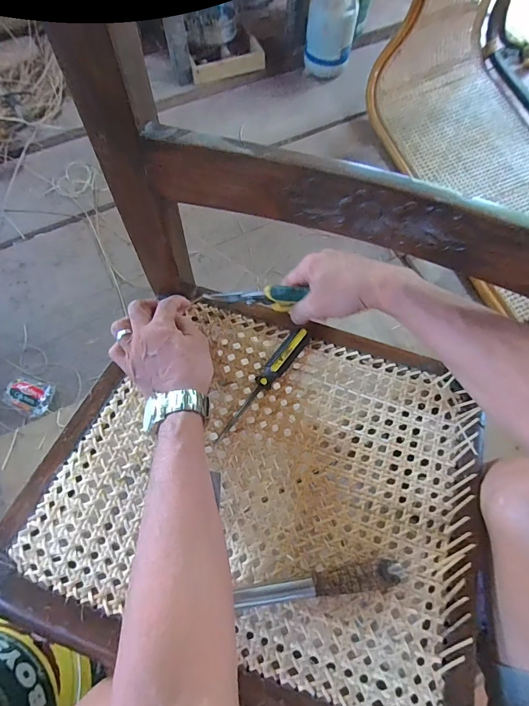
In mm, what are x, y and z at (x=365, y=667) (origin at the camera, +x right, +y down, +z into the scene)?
(93, 290, 345)

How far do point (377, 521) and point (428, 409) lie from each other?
14.1 cm

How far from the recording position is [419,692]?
339 mm

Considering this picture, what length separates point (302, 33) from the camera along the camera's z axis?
1.289 metres

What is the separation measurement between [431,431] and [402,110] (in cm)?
114.3

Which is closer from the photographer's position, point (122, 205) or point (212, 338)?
point (122, 205)

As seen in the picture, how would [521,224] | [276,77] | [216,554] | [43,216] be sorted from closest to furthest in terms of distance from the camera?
[521,224] < [216,554] < [43,216] < [276,77]

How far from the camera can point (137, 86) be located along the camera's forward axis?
0.868 ft

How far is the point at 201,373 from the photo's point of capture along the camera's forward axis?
1.309 ft

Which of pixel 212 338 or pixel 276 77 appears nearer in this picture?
pixel 212 338

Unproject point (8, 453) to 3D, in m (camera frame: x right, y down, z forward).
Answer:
(-0.558, 0.218, 0.816)

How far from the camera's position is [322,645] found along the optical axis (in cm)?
35.0

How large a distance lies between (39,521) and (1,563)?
0.047 m

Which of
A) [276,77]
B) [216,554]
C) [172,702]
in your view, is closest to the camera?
[172,702]

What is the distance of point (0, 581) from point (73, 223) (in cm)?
93.7

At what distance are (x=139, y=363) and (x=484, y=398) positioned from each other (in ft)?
1.100

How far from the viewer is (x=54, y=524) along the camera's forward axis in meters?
0.376

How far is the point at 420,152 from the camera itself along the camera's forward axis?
44.48 inches

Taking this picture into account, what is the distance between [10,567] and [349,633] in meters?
0.332

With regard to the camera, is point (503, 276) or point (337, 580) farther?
point (337, 580)

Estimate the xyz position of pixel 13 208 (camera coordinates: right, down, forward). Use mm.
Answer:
(-709, -407, 1057)

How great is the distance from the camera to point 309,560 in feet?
1.236

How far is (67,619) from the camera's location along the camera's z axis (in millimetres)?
349
